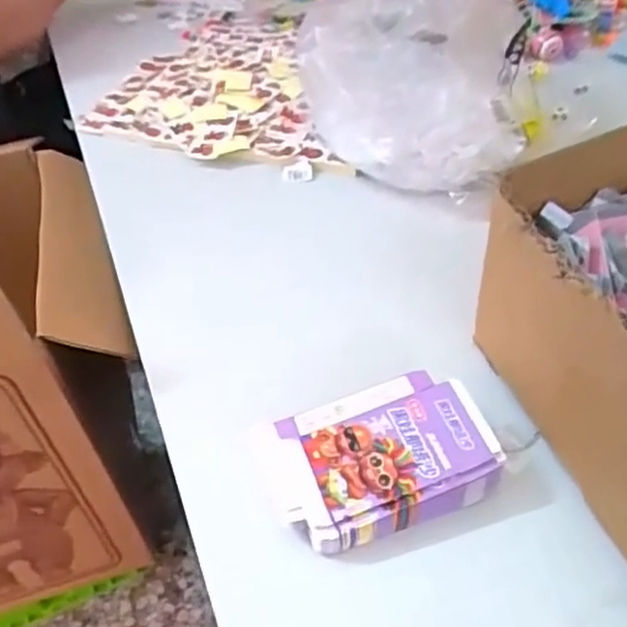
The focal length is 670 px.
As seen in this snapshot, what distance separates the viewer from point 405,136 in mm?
644

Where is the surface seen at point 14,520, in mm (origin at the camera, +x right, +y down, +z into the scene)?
(-346, 239, 784)

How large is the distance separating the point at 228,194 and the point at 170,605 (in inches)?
27.09

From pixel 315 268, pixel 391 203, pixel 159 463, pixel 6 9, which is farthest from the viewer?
pixel 159 463

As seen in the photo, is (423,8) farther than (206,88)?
No

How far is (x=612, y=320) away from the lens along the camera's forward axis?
13.54 inches

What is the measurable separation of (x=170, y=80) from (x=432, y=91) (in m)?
0.374

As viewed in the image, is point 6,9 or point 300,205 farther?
point 6,9

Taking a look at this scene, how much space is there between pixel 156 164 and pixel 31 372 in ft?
0.893

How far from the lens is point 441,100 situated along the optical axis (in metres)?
0.628

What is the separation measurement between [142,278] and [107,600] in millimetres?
572

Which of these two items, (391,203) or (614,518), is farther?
(391,203)

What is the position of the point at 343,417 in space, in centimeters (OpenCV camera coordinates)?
(2.1, 7.3, 47.1)

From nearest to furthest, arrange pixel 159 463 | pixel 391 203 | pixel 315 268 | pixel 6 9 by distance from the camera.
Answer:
pixel 391 203, pixel 315 268, pixel 6 9, pixel 159 463

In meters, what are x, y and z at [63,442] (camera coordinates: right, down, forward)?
(-0.265, 0.137, 0.717)

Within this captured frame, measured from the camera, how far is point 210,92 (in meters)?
0.810

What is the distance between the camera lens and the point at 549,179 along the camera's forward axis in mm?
454

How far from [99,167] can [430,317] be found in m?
0.419

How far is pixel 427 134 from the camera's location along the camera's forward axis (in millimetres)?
639

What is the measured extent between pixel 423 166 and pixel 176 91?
0.345m

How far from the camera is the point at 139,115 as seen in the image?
79.1 centimetres

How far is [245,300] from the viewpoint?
0.854 meters

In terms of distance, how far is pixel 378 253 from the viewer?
738 millimetres
